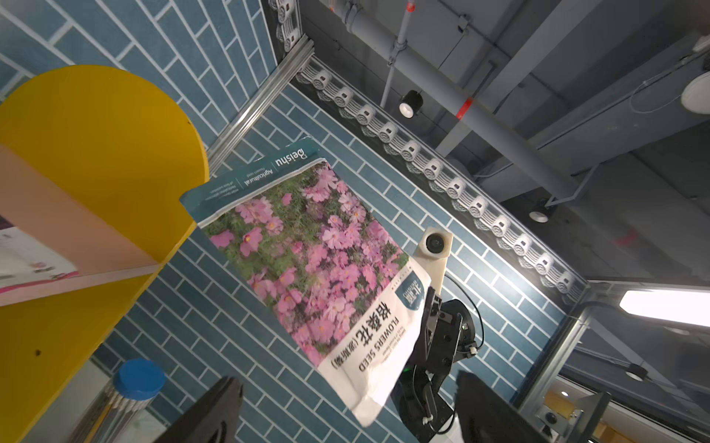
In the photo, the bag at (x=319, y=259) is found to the left of the gripper.
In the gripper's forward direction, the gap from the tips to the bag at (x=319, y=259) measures 2.8 in.
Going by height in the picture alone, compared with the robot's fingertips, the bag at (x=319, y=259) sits higher.
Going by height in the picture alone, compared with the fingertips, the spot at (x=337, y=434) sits lower.
